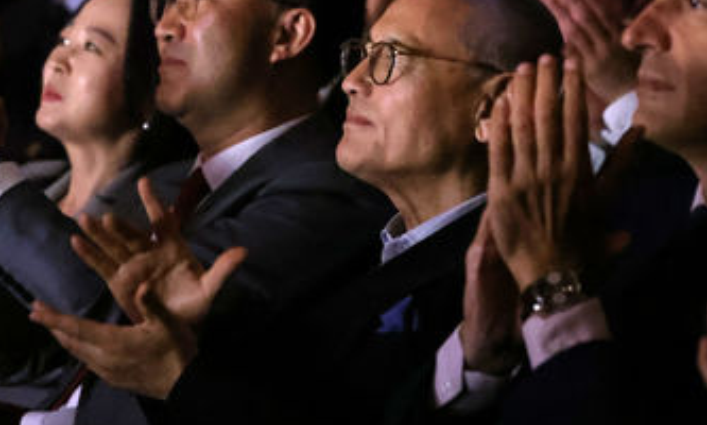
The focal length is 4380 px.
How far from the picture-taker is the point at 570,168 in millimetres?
4055

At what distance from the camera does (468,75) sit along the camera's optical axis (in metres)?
5.06

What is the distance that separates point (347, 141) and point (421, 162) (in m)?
0.12

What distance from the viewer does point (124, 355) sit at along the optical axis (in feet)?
15.5

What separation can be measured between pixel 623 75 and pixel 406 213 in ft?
2.56

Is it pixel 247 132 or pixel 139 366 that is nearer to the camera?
pixel 139 366

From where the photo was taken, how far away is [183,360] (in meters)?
4.69

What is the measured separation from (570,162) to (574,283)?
12cm

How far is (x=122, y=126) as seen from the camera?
20.1 feet

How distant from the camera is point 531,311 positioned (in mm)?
4031

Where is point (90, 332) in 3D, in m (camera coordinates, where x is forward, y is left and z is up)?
(4.72, 0.28, -0.13)

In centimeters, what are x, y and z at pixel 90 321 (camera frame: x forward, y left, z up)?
(471, 28, -12)

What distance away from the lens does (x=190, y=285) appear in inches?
185

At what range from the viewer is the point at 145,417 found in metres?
5.12

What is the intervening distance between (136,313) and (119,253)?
0.09 meters

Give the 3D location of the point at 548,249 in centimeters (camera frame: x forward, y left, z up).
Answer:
(405, -18, -3)

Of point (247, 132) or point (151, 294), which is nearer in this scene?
point (151, 294)

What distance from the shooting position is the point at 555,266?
4027 mm

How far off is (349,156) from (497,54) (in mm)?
212

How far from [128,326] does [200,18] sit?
897 mm
